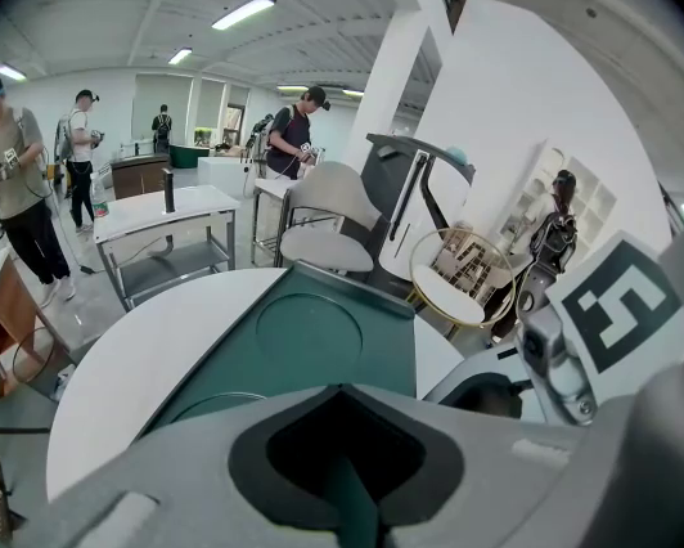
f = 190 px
Query: Is the surface at column 193, row 368 nearer than 5 centimetres to the camera or not?
Result: No.
Query: How far is the surface at column 193, row 368 to the surface at column 414, row 197? Tell me briefly.
Result: Somewhere around 123.7 centimetres.
Query: Is the surface at column 340, row 463 farther from the camera than the surface at column 253, row 329?
Result: No.
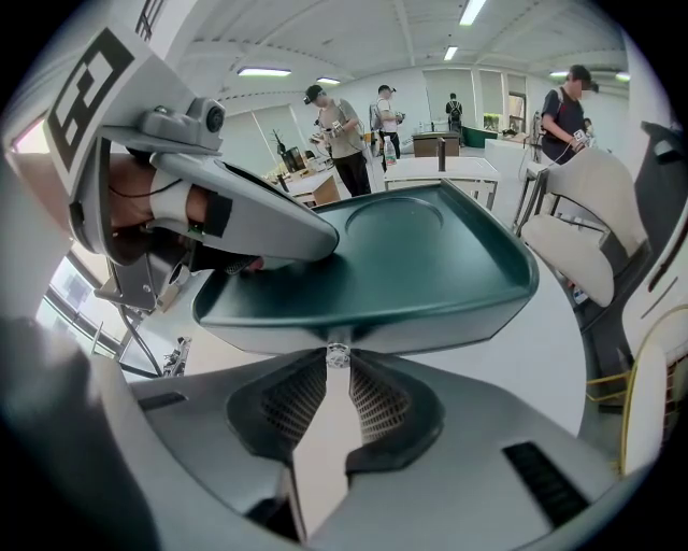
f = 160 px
Query: Is the surface at column 347, row 340 nearer than 4.6 centimetres to the camera or not?
Result: No.
Query: How far is the surface at column 302, row 127 to the surface at column 467, row 153? Tell me briefly.
Result: Somewhere around 508.9 centimetres.
Query: Is the surface at column 425, row 161 farther from the camera than the surface at column 264, row 297?
Result: Yes.
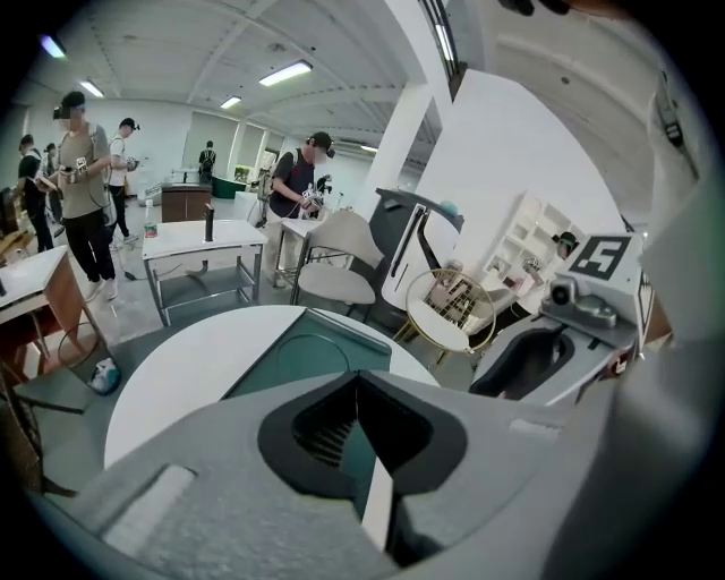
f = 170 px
Query: Is the surface at column 509, row 225 nearer than 400 centimetres to the camera or not?
Result: Yes.
Query: How far is the surface at column 510, row 238 to the broad white pillar @ column 397, row 138? Tell me briefly.
Result: Somewhere around 168.7 centimetres.
Query: Is the surface at column 344, row 195 farther from the camera than the broad white pillar @ column 397, row 138?
Result: Yes.
